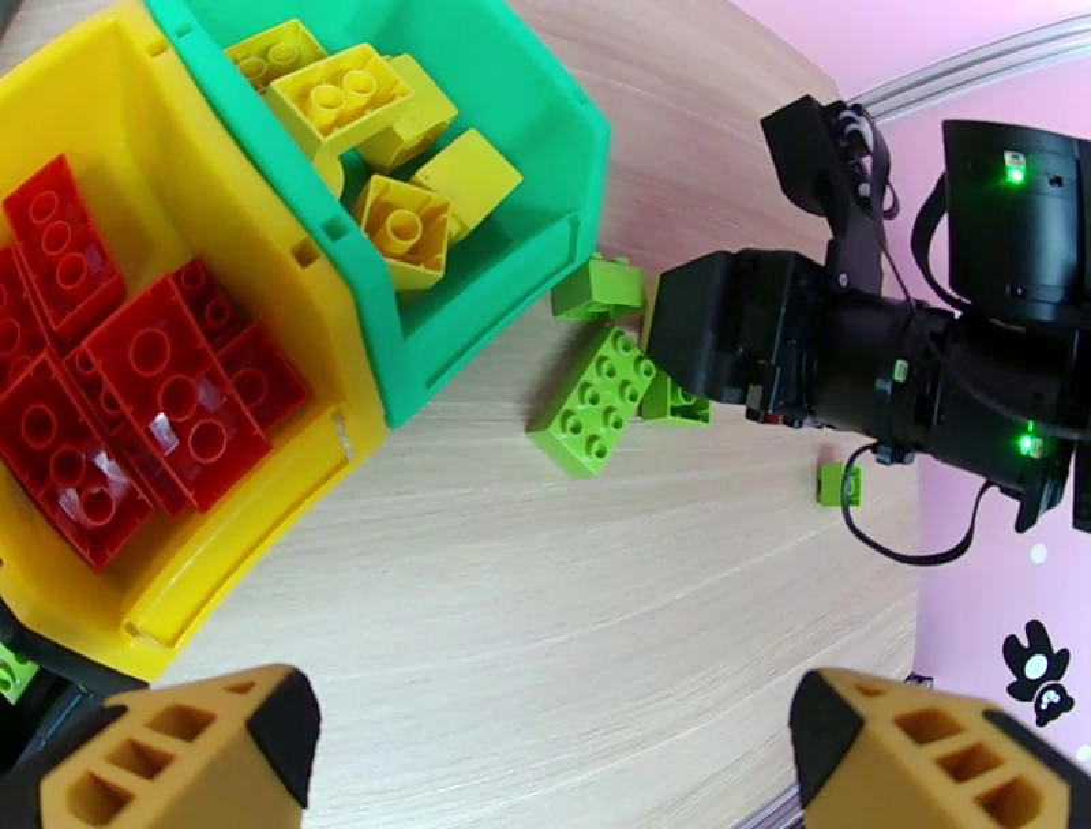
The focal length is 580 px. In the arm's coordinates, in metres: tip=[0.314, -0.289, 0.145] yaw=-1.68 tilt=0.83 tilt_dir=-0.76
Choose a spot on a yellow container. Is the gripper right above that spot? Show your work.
Yellow container: at (134, 85)
Spot straight below the gripper: (355, 596)
Gap right in the image ≈ -0.112 m
Gap up in the image ≈ 0.161 m
Image right, in the arm's axes = (cos(yaw), sin(yaw)) = (cos(-1.68), sin(-1.68)) = (-0.109, -0.994)
Image up, in the arm's axes = (-sin(yaw), cos(yaw)) = (0.994, -0.109)
Move = gap right × image right + gap up × image up = -0.112 × (-0.109, -0.994) + 0.161 × (0.994, -0.109) = (0.172, 0.094) m
Target = tip + move = (0.314, -0.289) + (0.172, 0.094) = (0.486, -0.195) m
Length of the move = √(0.172² + 0.094²) = 0.196 m
Lined up (within 0.02 m)? 0.196 ≥ 0.02, so no
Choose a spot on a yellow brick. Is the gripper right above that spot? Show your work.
Yellow brick: at (471, 173)
Spot straight below the gripper: (355, 596)
Gap right in the image ≈ 0.025 m
Gap up in the image ≈ 0.162 m
Image right, in the arm's axes = (cos(yaw), sin(yaw)) = (cos(-1.68), sin(-1.68)) = (-0.109, -0.994)
Image up, in the arm's axes = (-sin(yaw), cos(yaw)) = (0.994, -0.109)
Move = gap right × image right + gap up × image up = 0.025 × (-0.109, -0.994) + 0.162 × (0.994, -0.109) = (0.158, -0.043) m
Target = tip + move = (0.314, -0.289) + (0.158, -0.043) = (0.472, -0.332) m
Length of the move = √(0.158² + (-0.043)²) = 0.164 m
Lined up (within 0.02 m)? 0.164 ≥ 0.02, so no
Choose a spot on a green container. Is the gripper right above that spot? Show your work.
Green container: at (509, 87)
Spot straight below the gripper: (355, 596)
Gap right in the image ≈ 0.027 m
Gap up in the image ≈ 0.192 m
Image right, in the arm's axes = (cos(yaw), sin(yaw)) = (cos(-1.68), sin(-1.68)) = (-0.109, -0.994)
Image up, in the arm's axes = (-sin(yaw), cos(yaw)) = (0.994, -0.109)
Move = gap right × image right + gap up × image up = 0.027 × (-0.109, -0.994) + 0.192 × (0.994, -0.109) = (0.188, -0.048) m
Target = tip + move = (0.314, -0.289) + (0.188, -0.048) = (0.502, -0.337) m
Length of the move = √(0.188² + (-0.048)²) = 0.194 m
Lined up (within 0.02 m)? 0.194 ≥ 0.02, so no
